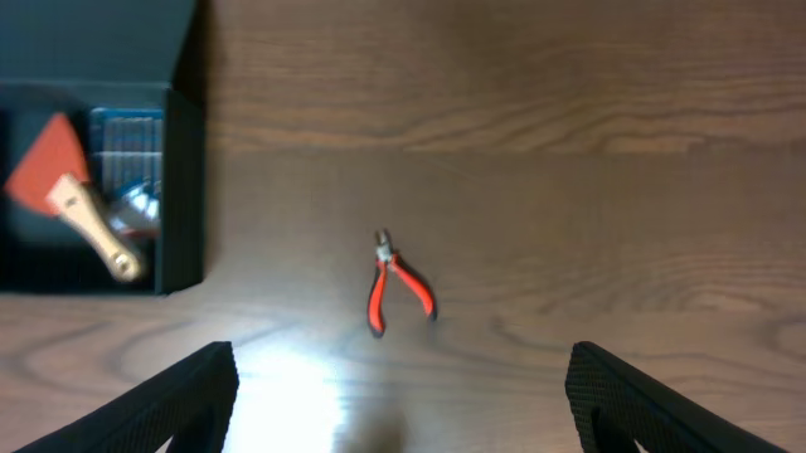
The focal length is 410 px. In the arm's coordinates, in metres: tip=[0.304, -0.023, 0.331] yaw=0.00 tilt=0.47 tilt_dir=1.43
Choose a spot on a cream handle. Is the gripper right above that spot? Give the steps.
Cream handle: pixel (68, 195)
Where the gripper would land: (378, 270)
Offset right in the picture ≈ -0.297 m
Offset up in the picture ≈ 0.072 m
Picture right, in the arm's axes = (cos(yaw), sin(yaw)) = (cos(0.00), sin(0.00)) = (1.000, 0.000)
Picture up, in the arm's axes = (-sin(yaw), cos(yaw)) = (0.000, 1.000)
Move = offset right × picture right + offset up × picture up = -0.297 × (1.000, 0.000) + 0.072 × (0.000, 1.000) = (-0.297, 0.072) m
New position = tip + move = (0.304, -0.023) + (-0.297, 0.072) = (0.007, 0.049) m
Length of the move = √((-0.297)² + 0.072²) = 0.306 m
Lined up (within 0.02 m)? 0.306 ≥ 0.02, so no
